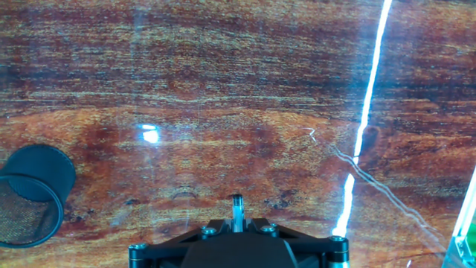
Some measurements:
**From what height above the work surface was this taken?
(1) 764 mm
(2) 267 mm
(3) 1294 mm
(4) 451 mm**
4

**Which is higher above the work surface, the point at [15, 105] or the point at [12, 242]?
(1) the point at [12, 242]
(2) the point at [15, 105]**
1

